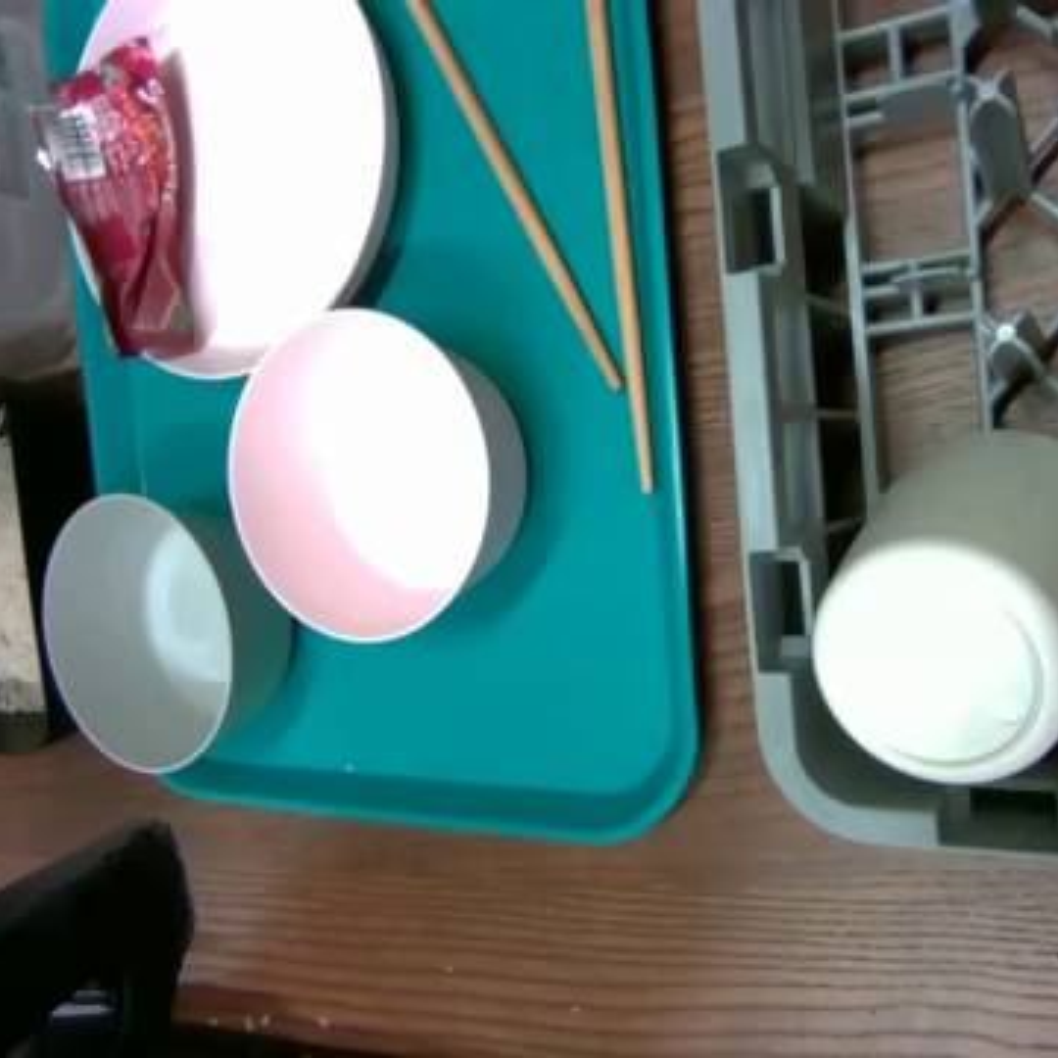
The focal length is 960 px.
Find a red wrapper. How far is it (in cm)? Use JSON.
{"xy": [107, 136], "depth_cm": 41.1}
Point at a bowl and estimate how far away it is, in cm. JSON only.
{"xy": [377, 442], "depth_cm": 38.4}
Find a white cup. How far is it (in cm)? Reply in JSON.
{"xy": [988, 586], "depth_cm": 19.3}
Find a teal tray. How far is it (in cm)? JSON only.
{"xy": [506, 724], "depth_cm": 38.2}
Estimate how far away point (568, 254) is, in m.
0.351
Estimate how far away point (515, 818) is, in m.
0.370
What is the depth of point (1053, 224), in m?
0.282
